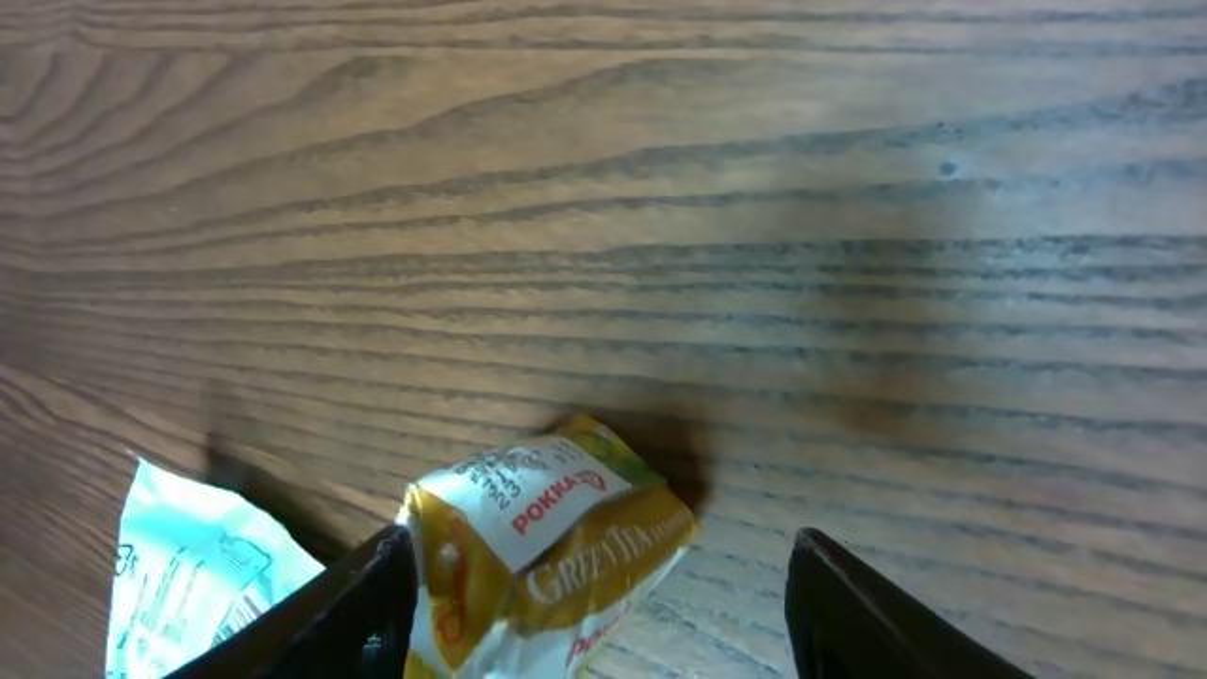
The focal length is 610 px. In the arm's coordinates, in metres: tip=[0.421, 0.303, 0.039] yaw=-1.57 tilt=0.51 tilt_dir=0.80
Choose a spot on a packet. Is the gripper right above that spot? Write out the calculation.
Packet: pixel (549, 549)
Where the gripper would land: (630, 525)
Offset right in the image ≈ -0.007 m
Offset up in the image ≈ 0.001 m
Image right, in the arm's axes = (cos(yaw), sin(yaw)) = (cos(-1.57), sin(-1.57)) = (0.001, -1.000)
Image up, in the arm's axes = (-sin(yaw), cos(yaw)) = (1.000, 0.001)
Move = offset right × image right + offset up × image up = -0.007 × (0.001, -1.000) + 0.001 × (1.000, 0.001) = (0.001, 0.007) m
New position = tip + move = (0.421, 0.303) + (0.001, 0.007) = (0.422, 0.310) m
Distance to move = √(0.001² + 0.007²) = 0.007 m
Lined up (within 0.02 m)? 0.007 < 0.02, so yes
